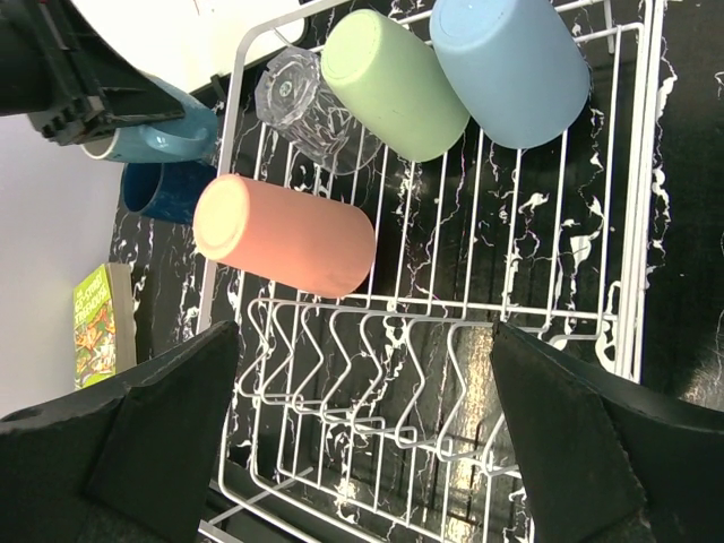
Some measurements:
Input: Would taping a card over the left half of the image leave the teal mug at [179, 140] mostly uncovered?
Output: no
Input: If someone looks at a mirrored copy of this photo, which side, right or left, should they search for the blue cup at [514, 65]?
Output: left
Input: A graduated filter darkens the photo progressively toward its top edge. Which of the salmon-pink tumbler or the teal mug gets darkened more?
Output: the teal mug
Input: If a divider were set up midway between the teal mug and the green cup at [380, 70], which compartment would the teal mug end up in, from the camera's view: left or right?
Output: left
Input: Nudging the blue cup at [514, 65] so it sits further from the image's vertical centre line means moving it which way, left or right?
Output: right
